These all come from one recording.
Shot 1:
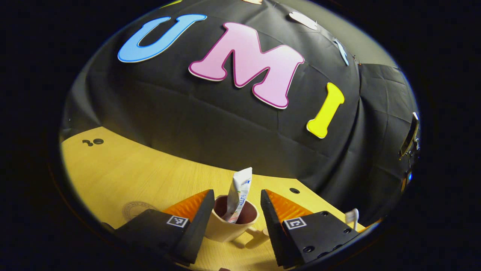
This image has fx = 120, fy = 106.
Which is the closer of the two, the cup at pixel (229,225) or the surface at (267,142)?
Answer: The cup at pixel (229,225)
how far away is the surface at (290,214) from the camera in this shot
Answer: 8.1 centimeters
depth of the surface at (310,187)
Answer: 65.4 centimeters
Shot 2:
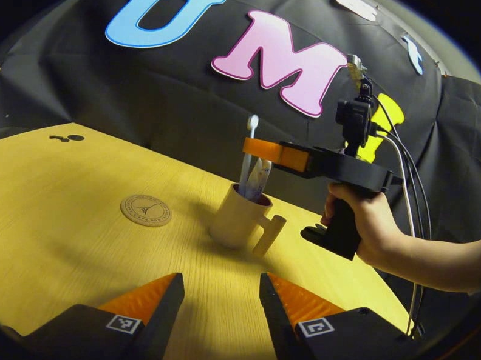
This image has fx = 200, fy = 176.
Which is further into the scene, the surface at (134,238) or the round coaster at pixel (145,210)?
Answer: The round coaster at pixel (145,210)
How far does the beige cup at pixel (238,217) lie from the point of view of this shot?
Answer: 29.1 centimeters
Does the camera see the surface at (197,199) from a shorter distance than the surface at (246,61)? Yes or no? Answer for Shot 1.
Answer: Yes
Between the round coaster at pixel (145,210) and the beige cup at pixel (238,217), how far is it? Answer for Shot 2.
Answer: 15.2 centimeters
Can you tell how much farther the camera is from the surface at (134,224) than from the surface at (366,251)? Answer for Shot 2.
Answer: 6.7 centimeters
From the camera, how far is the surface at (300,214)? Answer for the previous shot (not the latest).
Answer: 7.8 centimeters
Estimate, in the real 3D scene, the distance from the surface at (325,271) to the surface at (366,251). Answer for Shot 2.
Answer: 22.3 centimeters
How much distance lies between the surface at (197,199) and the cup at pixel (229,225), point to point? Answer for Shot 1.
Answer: 7.2 centimeters
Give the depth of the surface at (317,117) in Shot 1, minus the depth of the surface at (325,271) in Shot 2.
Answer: 9.1 centimeters
